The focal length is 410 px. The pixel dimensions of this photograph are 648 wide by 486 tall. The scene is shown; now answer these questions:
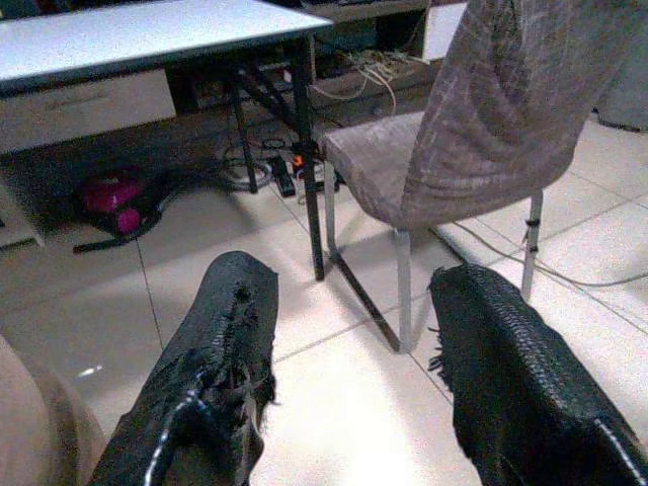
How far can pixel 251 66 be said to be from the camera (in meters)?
0.860

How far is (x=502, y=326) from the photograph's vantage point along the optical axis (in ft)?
0.233

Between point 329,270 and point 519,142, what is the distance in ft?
2.252

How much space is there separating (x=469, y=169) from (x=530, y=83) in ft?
0.535

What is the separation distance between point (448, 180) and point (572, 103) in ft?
0.701

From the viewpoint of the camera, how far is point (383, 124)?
3.360ft

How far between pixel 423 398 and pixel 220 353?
0.921 meters

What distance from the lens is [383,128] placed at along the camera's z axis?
3.286 ft

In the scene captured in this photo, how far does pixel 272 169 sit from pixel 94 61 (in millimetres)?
1008

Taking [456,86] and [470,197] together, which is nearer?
[456,86]

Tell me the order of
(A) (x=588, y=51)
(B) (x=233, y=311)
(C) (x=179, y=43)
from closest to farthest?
(B) (x=233, y=311), (A) (x=588, y=51), (C) (x=179, y=43)

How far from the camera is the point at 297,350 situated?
101.3 cm

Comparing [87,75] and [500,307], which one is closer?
[500,307]

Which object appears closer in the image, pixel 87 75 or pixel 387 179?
pixel 87 75

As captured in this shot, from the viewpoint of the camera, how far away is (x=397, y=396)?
902mm

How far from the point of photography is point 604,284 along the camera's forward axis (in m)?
1.092

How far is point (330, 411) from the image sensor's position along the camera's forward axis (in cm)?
88.7

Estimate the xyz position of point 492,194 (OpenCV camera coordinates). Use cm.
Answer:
(30.2, -8.2, 73.5)

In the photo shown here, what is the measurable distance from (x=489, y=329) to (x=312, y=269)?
115.6 centimetres

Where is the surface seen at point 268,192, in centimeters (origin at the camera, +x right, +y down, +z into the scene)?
(-21.1, -18.1, 155.9)

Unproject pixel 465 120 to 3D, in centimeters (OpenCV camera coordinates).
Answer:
(20.6, -17.5, 59.7)

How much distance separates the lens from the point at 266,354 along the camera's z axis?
8.2cm

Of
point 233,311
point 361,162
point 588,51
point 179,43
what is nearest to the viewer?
point 233,311
